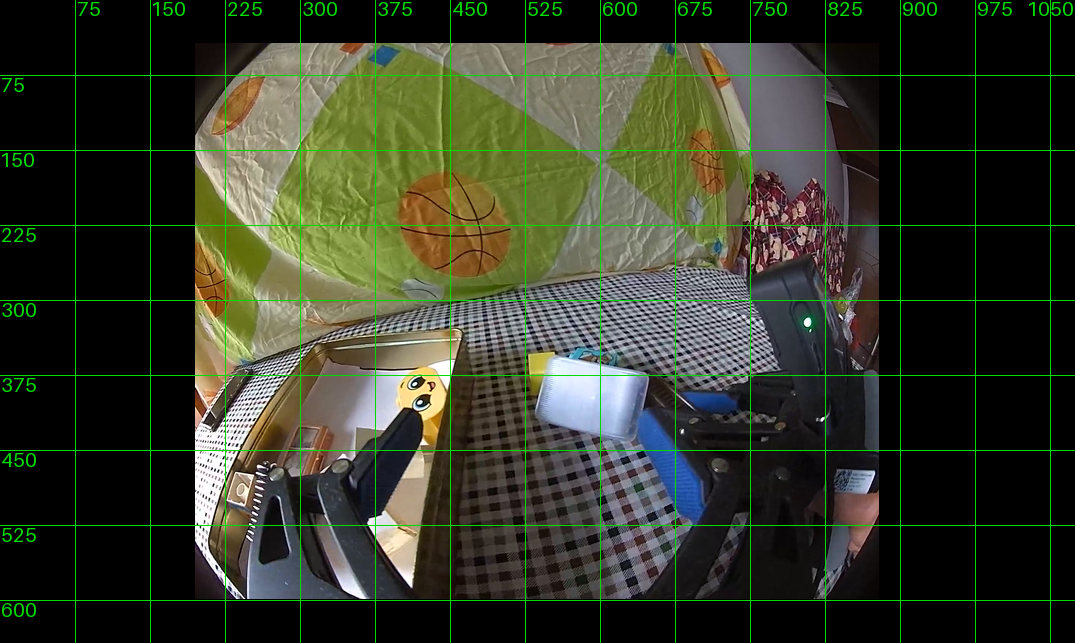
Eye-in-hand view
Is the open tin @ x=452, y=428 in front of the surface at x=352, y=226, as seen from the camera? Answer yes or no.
yes
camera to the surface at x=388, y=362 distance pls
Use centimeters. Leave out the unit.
25.8
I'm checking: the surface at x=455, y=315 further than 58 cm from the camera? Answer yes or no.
no
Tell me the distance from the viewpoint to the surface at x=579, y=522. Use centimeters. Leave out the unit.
12.9
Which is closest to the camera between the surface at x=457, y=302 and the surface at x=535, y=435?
surface at x=535, y=435
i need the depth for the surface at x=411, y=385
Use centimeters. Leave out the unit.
19.3
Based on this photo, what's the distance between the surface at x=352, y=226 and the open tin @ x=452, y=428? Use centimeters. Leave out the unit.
30.7
